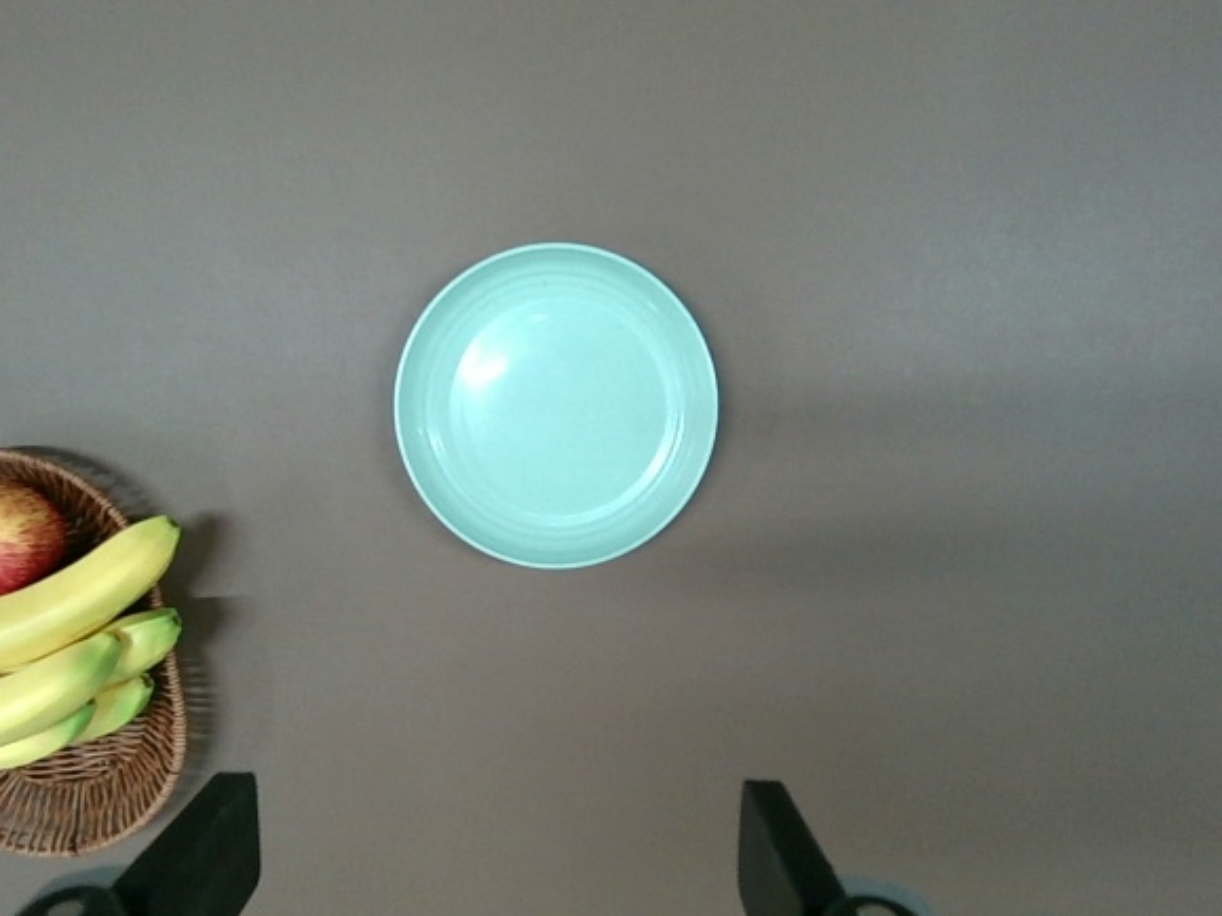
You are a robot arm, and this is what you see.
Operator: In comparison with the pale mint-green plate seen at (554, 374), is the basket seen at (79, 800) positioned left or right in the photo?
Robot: left
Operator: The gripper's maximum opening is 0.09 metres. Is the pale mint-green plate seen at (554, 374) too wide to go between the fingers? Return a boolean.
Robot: true
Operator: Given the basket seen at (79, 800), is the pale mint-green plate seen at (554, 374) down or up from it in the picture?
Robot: up
